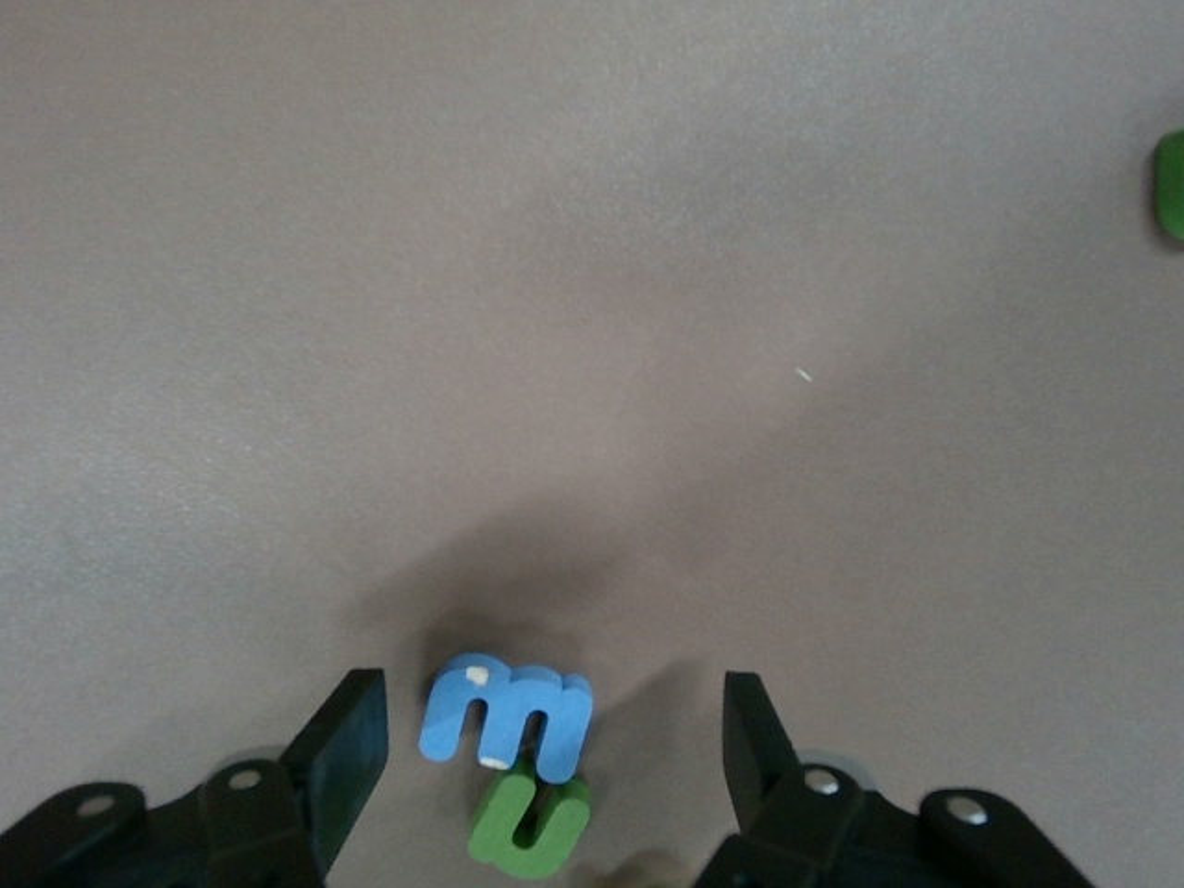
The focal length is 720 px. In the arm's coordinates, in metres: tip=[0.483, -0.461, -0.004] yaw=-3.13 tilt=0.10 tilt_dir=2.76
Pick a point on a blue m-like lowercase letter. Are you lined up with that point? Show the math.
Blue m-like lowercase letter: at (504, 711)
Going straight down, the gripper lands at: (552, 723)
Error right in the image ~ -0.011 m
Error up in the image ~ 0.005 m
Image right, in the arm's axes = (cos(yaw), sin(yaw)) = (cos(-3.13), sin(-3.13)) = (-1.000, -0.012)
Image up, in the arm's axes = (-sin(yaw), cos(yaw)) = (0.012, -1.000)
Move = error right * image right + error up * image up = -0.011 * (-1.000, -0.012) + 0.005 * (0.012, -1.000) = (0.011, -0.005) m
New position = tip + move = (0.483, -0.461) + (0.011, -0.005) = (0.494, -0.466) m
Distance to move = sqrt(0.011**2 + (-0.005)**2) = 0.012 m
Lined up (within 0.02 m)? 0.012 < 0.02, so yes
